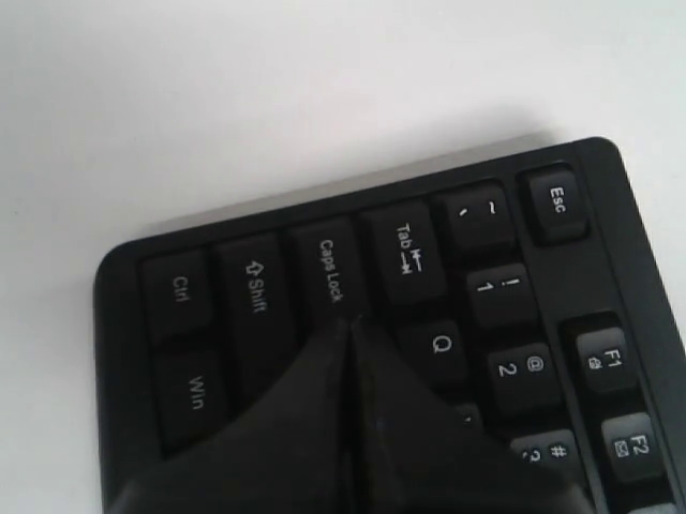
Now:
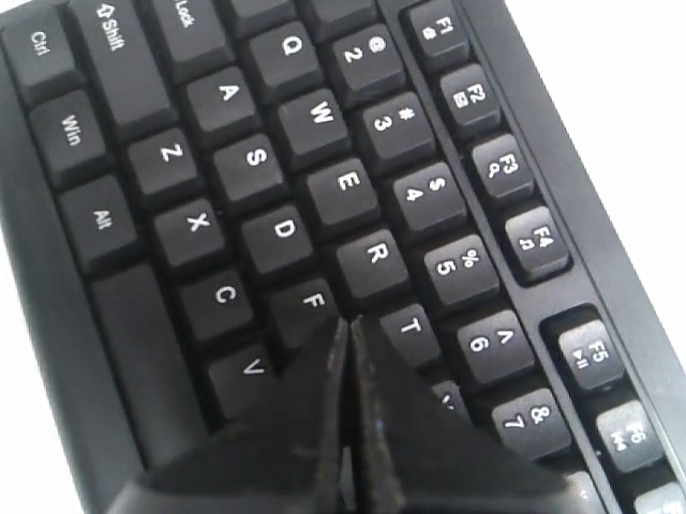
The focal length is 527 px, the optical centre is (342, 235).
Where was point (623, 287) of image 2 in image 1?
out of view
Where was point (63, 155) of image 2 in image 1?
[184, 421]
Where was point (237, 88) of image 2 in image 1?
hidden
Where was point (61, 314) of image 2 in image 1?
out of view
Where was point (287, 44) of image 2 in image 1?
[439, 344]
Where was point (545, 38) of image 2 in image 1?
out of view
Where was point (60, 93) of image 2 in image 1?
[192, 347]
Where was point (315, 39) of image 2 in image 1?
[469, 341]
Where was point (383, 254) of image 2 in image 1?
out of view
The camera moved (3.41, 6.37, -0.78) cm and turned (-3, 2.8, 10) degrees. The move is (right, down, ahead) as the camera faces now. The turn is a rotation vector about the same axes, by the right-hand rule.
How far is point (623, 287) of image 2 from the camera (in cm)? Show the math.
Same point in image 1: out of view, so can't triangulate
Depth ≈ 12.7 cm
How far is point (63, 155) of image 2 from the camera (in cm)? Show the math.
Same point in image 1: (184, 421)
Lens distortion: small
Without the rotation = (184, 421) rotated by (3, -2.8, -10) degrees = (191, 420)
Parallax in y = 420 - 155 = 265 px
Pixels from centre = 420 - 235 = 185 px
Depth = (focal length × move down - pixels from centre × move ahead) / parallax = (527 × 6.37 - 185 × (-0.78)) / 265 = (3356.99 - (-144.3)) / 265 = 3501.29 / 265 = 13.2 cm
